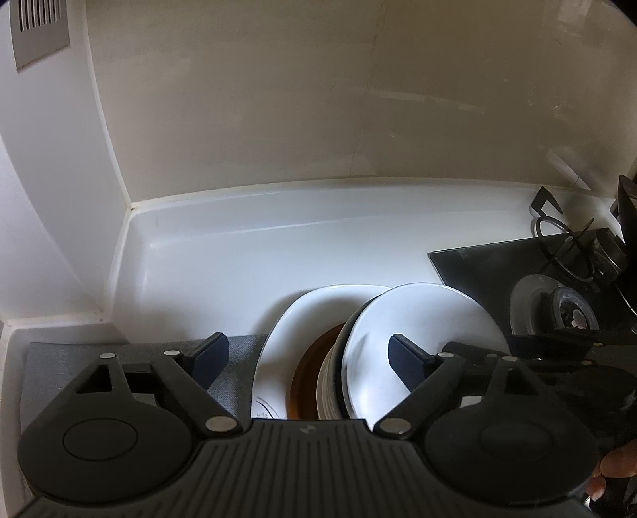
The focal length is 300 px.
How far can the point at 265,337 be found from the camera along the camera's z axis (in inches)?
10.55

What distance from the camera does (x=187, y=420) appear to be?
0.063 metres

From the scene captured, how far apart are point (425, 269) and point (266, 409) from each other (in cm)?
25.4

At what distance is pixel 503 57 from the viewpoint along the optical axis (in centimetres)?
24.1

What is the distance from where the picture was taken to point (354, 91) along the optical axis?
26.6cm

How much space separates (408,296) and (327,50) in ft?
0.761

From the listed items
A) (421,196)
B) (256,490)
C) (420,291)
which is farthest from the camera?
(421,196)

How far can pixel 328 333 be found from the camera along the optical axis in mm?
252

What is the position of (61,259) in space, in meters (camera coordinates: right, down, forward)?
(-0.182, -0.005, 0.158)

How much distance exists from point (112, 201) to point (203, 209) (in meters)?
0.109

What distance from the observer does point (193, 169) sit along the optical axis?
29.5 centimetres

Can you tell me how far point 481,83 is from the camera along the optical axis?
0.272 m

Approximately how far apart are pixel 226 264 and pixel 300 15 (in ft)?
0.893

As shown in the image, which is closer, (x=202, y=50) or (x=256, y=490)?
(x=256, y=490)

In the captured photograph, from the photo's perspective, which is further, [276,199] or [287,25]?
[276,199]

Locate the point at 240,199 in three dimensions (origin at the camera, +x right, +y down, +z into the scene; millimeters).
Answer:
(-81, -77, 329)

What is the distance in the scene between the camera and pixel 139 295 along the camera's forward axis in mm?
286
